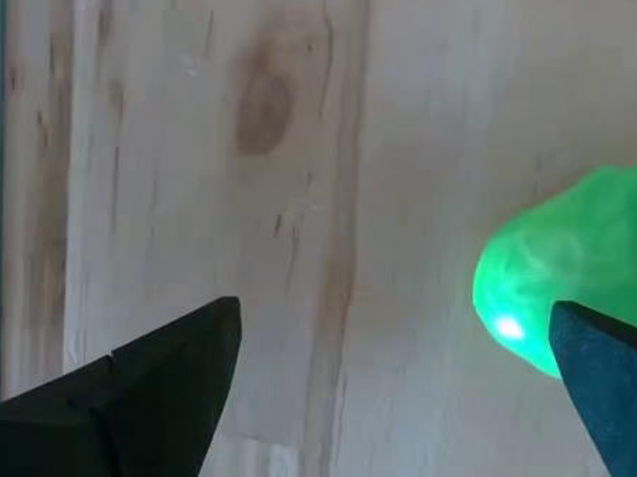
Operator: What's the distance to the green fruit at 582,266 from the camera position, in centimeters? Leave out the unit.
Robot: 10.7
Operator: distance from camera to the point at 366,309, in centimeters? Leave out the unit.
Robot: 14.1
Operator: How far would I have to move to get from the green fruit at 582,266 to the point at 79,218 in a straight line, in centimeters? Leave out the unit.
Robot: 15.4
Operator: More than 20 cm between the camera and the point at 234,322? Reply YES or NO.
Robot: NO
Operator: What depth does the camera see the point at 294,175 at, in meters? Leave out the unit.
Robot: 0.142
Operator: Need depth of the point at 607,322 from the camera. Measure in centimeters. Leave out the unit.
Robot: 8.7
